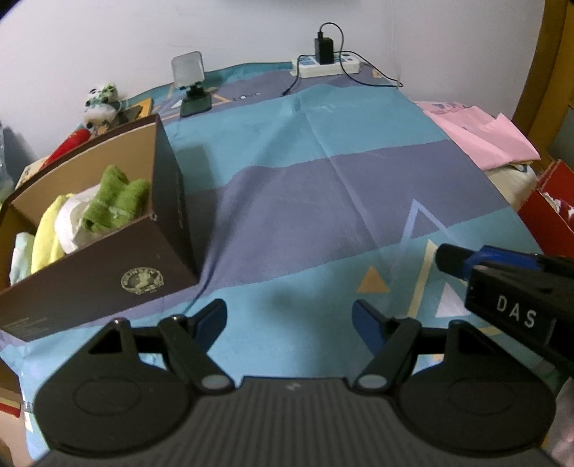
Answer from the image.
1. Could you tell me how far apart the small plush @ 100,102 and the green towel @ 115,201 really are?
It's about 19.5 in.
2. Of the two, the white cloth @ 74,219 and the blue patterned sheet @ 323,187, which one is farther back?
The blue patterned sheet is the farther one.
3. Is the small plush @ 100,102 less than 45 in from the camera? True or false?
True.
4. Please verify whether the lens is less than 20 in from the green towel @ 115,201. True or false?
True.
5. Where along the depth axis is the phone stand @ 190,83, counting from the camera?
Estimated at 18.6 in.
